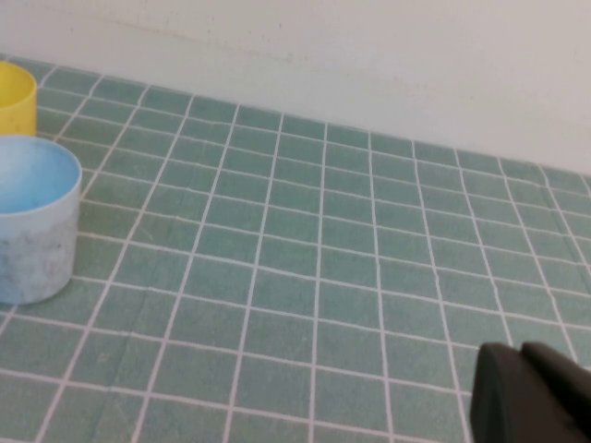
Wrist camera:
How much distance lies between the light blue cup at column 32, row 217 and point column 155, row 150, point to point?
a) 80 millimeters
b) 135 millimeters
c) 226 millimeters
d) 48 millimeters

c) 226 millimeters

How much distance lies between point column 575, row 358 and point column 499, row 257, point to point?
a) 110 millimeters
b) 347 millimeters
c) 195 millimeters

a) 110 millimeters

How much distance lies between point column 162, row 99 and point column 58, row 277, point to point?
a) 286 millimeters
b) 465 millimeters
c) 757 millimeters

a) 286 millimeters

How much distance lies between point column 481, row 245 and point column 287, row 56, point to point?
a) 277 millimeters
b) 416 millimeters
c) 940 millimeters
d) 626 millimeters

a) 277 millimeters

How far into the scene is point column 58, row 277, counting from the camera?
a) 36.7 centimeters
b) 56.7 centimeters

a) 36.7 centimeters

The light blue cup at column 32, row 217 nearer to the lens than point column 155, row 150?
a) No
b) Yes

b) Yes

